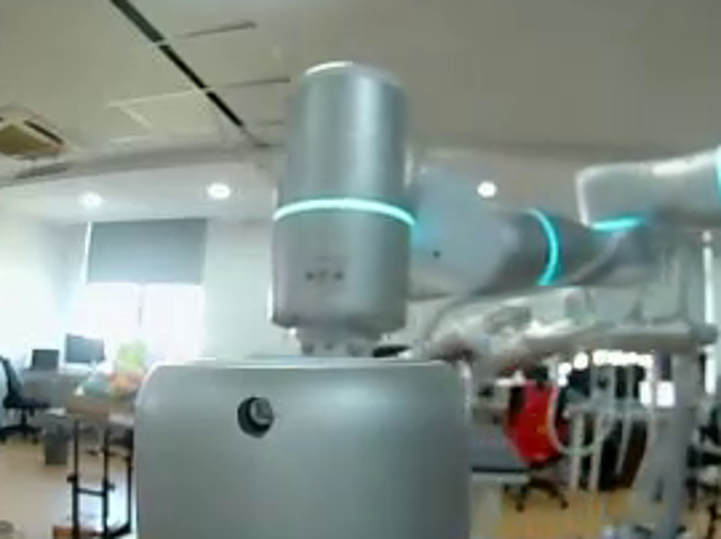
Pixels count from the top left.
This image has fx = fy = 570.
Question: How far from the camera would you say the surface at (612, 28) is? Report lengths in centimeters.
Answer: Around 242.5 cm.

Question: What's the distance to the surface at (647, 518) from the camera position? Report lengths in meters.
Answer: Roughly 1.926 m from the viewpoint.

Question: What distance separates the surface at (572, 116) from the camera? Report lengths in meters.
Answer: Somewhere near 3.433 m.

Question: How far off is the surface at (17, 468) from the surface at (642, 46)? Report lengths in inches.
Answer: That's roughly 200.0 in.

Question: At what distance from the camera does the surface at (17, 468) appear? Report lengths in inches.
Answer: I'd estimate 143.7 in.

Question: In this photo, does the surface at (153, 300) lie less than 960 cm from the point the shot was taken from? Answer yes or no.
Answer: yes

